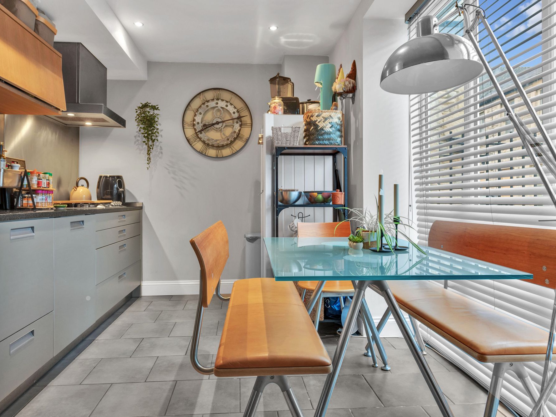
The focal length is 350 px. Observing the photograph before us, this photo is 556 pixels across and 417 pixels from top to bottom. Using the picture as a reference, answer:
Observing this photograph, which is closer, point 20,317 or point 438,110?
point 20,317

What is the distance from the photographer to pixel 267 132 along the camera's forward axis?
2.90 meters

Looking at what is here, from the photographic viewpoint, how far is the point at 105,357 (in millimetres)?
2128

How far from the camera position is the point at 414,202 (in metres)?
2.56

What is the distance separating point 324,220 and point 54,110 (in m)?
2.20

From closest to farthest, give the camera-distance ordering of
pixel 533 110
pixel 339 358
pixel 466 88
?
pixel 533 110, pixel 339 358, pixel 466 88

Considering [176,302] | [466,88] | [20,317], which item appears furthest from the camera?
[176,302]

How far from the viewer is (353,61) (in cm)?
280

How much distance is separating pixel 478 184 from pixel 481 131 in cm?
31

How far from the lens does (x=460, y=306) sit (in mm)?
1497

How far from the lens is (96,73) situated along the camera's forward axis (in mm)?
3155

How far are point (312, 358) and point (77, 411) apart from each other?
4.12 ft

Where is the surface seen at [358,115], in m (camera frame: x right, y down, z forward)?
(0.61, -0.71, 2.66)

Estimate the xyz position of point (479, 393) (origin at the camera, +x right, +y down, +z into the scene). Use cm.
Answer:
(100, 92, 176)

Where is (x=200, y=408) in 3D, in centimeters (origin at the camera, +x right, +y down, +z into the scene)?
(-36, 93, 160)

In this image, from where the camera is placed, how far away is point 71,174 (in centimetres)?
346

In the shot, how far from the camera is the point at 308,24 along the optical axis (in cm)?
301

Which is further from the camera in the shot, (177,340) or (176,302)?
(176,302)

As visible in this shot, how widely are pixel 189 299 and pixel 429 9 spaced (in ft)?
10.6

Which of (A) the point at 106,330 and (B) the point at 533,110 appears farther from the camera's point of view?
(A) the point at 106,330

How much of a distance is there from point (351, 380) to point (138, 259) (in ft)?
8.47

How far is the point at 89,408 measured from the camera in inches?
62.5

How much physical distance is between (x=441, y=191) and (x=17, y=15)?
2.81 meters
